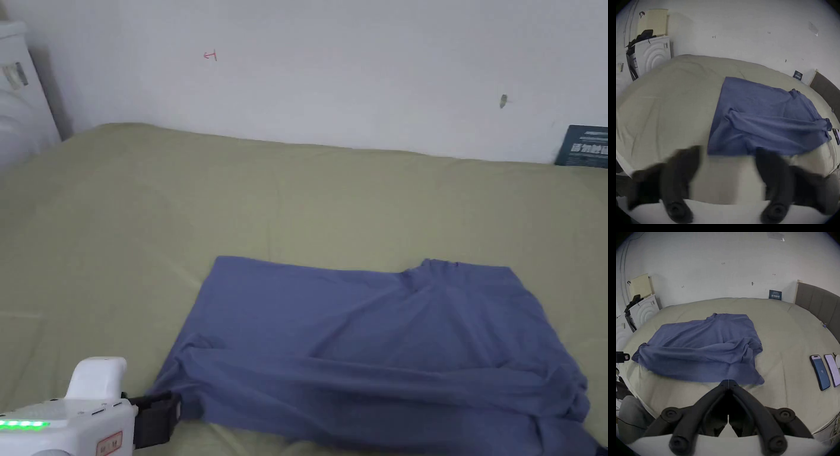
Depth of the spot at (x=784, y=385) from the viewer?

about 177 mm

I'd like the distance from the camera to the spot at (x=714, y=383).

about 207 mm

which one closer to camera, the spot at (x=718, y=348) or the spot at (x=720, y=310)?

the spot at (x=718, y=348)

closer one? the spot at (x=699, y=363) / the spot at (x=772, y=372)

the spot at (x=772, y=372)

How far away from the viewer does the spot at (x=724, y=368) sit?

about 228 mm

